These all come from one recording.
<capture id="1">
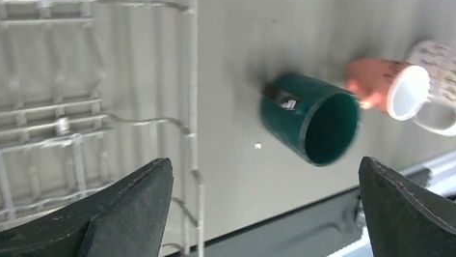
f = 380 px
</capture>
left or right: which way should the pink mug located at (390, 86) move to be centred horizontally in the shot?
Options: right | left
left
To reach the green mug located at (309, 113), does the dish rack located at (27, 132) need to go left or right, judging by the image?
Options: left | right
right
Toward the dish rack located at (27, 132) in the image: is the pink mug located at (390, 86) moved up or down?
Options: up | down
down
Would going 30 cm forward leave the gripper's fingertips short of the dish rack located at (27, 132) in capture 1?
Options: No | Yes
No
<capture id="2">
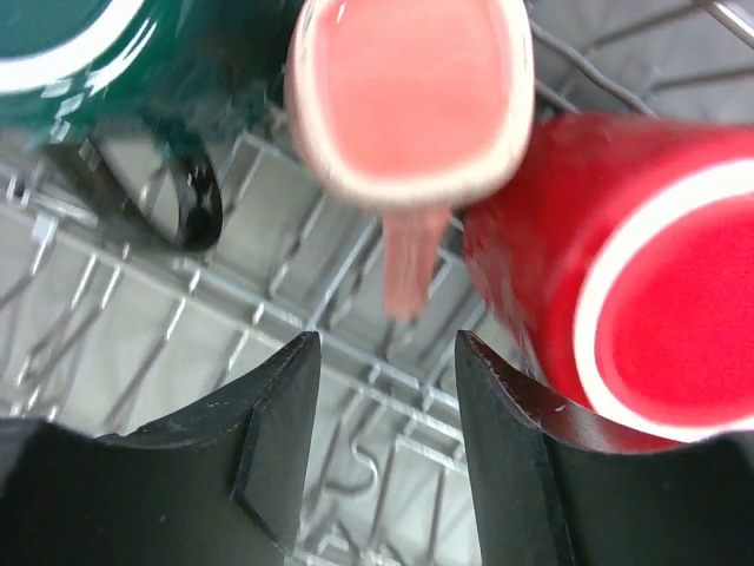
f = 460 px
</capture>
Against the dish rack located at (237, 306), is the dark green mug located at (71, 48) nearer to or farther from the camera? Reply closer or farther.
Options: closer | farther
closer
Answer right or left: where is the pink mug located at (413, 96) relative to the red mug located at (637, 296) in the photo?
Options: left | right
left
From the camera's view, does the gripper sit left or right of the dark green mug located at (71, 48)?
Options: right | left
right
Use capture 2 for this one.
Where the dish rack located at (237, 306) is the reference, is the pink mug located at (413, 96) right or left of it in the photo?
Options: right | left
right
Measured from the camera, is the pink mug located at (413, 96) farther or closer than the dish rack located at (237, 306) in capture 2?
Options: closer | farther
closer
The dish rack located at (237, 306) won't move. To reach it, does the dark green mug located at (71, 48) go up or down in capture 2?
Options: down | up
down
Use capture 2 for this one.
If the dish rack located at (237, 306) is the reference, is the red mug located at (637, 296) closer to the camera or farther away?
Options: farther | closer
closer
